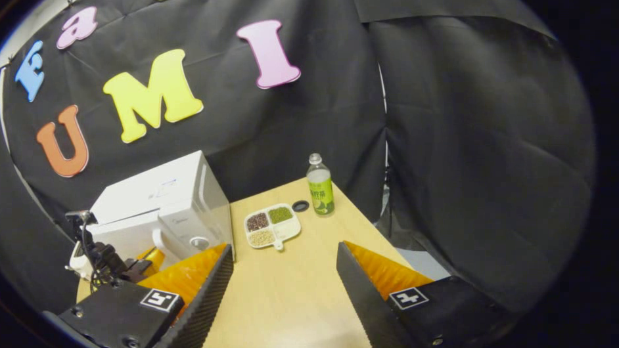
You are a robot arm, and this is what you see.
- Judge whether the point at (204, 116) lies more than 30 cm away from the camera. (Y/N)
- Y
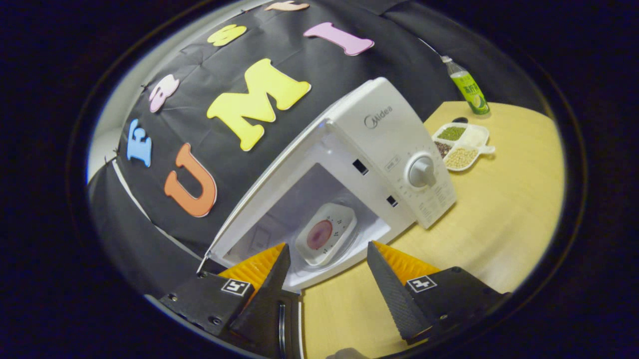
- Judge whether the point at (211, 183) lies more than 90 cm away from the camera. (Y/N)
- N
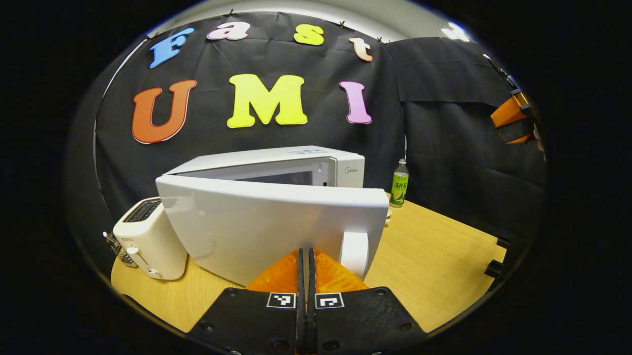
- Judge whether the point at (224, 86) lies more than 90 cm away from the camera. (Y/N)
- N
